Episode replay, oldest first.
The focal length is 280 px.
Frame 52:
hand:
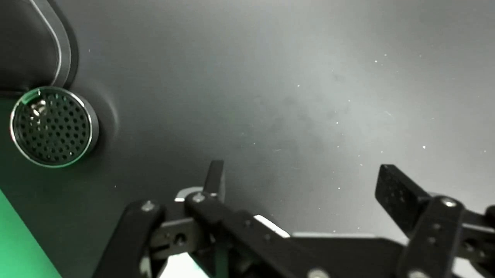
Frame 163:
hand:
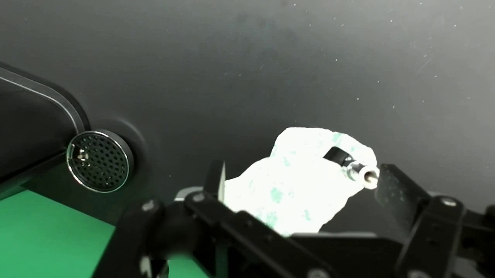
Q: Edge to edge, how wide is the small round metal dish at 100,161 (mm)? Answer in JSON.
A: {"answer_mm": 93}
